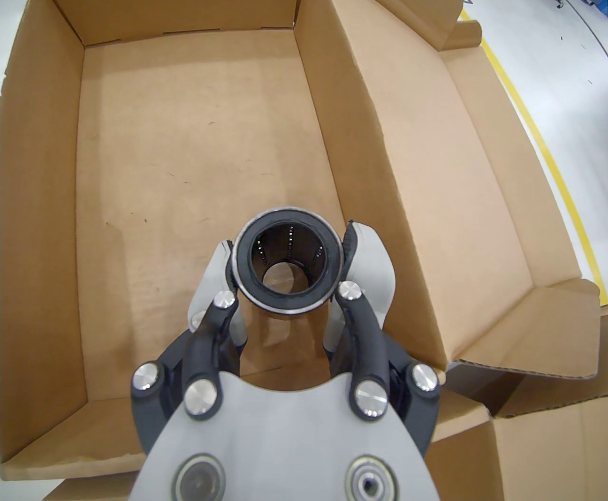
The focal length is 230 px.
Pixel (191, 101) sits nineteen centimetres from the camera.
The distance between the lens and pixel (127, 140) is eighteen centimetres.
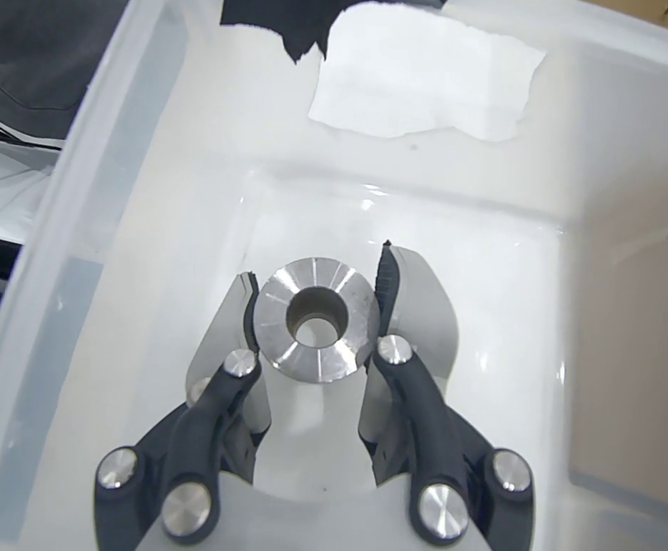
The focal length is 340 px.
Pixel (302, 186) sits eighteen centimetres from the camera.
The distance between the lens and pixel (138, 487) is seven centimetres.
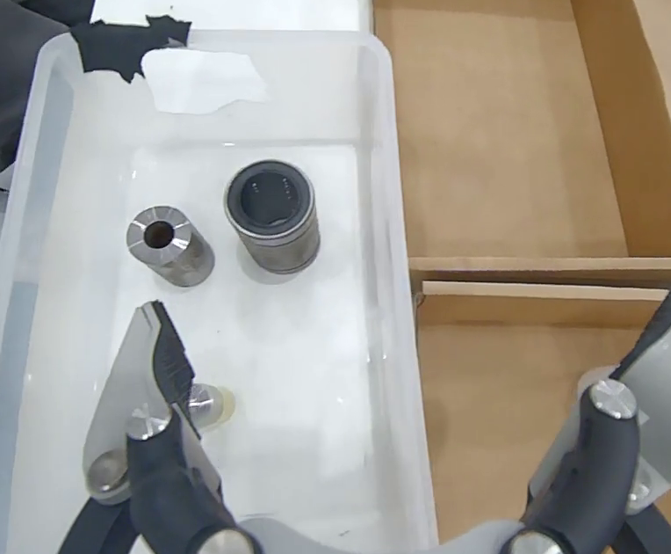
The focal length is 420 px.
The smaller grey metal collet at (169, 244) sits twenty-seven centimetres from the camera.
The distance between the lens and pixel (362, 548) is twenty-six centimetres.
